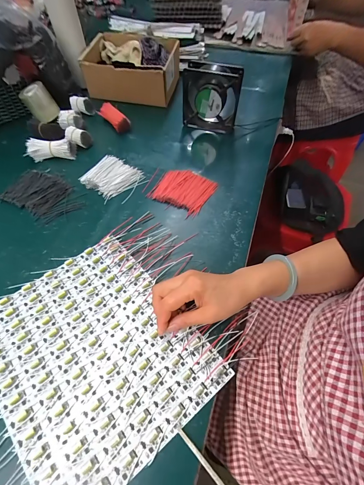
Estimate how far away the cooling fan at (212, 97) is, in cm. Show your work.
Edge pixels: (213, 62), (213, 132)
Actual size ≈ 15.1 cm
Apparent size = 132 − 62 = 70 px
Focal length ≈ 240 px
Depth = focal length × actual size / apparent size = 240 × 15.1 / 70 = 51.8 cm
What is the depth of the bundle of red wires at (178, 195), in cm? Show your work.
Edge pixels: (160, 179), (207, 200)
Actual size ≈ 10.0 cm
Apparent size = √((207 − 160)² + (200 − 179)²) = 51 px
Depth = focal length × actual size / apparent size = 240 × 10.0 / 51 = 47.1 cm
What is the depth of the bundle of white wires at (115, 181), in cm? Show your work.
Edge pixels: (105, 201), (141, 170)
Actual size ≈ 9.5 cm
Apparent size = √((141 − 105)² + (201 − 170)²) = 48 px
Depth = focal length × actual size / apparent size = 240 × 9.5 / 48 = 47.5 cm
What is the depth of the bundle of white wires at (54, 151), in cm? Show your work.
Edge pixels: (26, 150), (76, 150)
Actual size ≈ 10.8 cm
Apparent size = 76 − 26 = 50 px
Depth = focal length × actual size / apparent size = 240 × 10.8 / 50 = 51.8 cm
